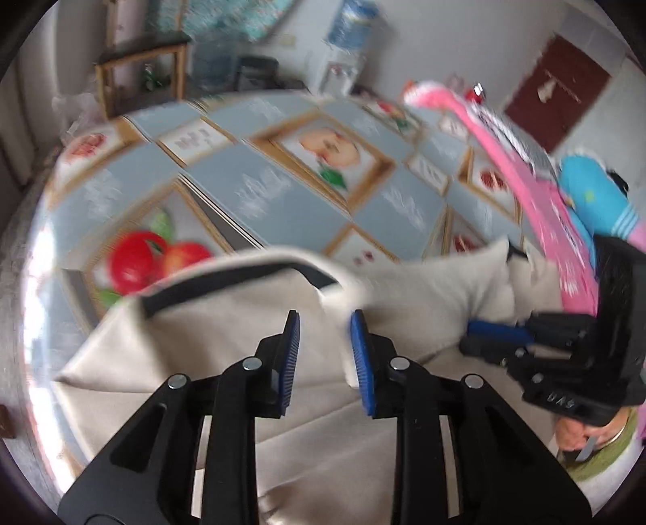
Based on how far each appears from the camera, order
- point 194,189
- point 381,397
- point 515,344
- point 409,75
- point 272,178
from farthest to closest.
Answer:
1. point 409,75
2. point 272,178
3. point 194,189
4. point 515,344
5. point 381,397

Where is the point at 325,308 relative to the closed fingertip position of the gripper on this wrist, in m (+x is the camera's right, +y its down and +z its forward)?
(0.001, -0.006, 0.009)

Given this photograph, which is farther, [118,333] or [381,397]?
[118,333]

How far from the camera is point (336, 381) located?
12.6 centimetres

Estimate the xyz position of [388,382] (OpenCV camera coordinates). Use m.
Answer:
(0.021, 0.042, 0.073)

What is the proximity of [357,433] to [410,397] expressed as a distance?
2.71 inches

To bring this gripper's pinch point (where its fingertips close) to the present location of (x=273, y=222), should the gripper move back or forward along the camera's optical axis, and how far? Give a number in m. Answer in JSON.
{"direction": "forward", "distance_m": 0.056}

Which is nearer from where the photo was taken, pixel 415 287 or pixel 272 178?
pixel 415 287

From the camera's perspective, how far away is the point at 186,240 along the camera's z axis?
0.510ft

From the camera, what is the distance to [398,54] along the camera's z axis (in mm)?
1352

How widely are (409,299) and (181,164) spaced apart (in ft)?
0.71

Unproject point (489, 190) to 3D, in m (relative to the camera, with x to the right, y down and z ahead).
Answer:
(0.268, -0.108, 0.328)

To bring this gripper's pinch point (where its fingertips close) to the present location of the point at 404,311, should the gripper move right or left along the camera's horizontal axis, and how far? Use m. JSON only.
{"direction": "right", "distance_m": 0.050}

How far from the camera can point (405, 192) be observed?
263mm

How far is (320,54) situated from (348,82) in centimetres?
27.8

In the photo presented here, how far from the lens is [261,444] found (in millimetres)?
88

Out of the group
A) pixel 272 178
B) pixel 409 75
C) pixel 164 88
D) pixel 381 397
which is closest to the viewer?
pixel 381 397

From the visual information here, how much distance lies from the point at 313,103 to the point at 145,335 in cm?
34.3

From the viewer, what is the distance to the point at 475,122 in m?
0.45

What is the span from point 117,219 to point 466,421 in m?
0.23

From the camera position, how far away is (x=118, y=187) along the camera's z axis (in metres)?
0.15

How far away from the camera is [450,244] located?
0.799 ft

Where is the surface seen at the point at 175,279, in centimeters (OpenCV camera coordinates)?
(-8.6, 1.3, 12.3)

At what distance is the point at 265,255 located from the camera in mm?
135

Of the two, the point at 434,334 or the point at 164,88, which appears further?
the point at 164,88

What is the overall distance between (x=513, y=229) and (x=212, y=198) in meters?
0.39

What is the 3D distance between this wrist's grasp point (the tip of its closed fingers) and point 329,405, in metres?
0.05
